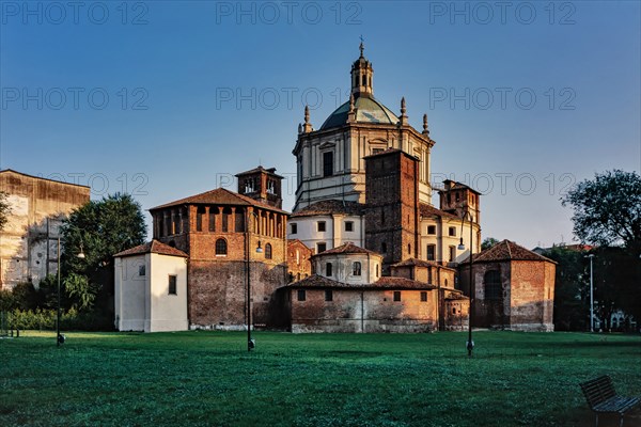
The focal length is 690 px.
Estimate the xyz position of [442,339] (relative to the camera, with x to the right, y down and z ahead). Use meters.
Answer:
(6.73, 6.97, 38.22)

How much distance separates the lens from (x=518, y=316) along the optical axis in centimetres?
5725

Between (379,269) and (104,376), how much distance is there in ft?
124

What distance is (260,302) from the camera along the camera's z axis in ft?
173

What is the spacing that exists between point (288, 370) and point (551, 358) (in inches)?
418

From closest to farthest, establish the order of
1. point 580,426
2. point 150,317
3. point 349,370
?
1. point 580,426
2. point 349,370
3. point 150,317

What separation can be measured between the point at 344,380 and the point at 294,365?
415 centimetres

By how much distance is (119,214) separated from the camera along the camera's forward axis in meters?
56.7

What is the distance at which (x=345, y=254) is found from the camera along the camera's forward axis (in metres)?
50.9

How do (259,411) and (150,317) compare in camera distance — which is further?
(150,317)

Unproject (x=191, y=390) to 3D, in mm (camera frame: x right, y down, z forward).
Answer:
(-2654, 3645, 14320)

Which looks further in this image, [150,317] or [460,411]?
[150,317]

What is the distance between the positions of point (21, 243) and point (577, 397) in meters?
57.1

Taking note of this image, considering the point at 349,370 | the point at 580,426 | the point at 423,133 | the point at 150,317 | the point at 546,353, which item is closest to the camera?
the point at 580,426

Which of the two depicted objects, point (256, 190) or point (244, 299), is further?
point (256, 190)

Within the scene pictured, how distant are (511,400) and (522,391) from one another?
1.44 metres

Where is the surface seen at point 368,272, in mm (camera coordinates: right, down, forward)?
(3480, 4340, 50844)

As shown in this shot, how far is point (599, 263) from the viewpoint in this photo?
36969 mm

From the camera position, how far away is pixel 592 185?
3397cm

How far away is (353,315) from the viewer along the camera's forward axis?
4978 cm

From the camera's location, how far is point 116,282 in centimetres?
5012

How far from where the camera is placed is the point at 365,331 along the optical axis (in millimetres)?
49531

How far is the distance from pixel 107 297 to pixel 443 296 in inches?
1028
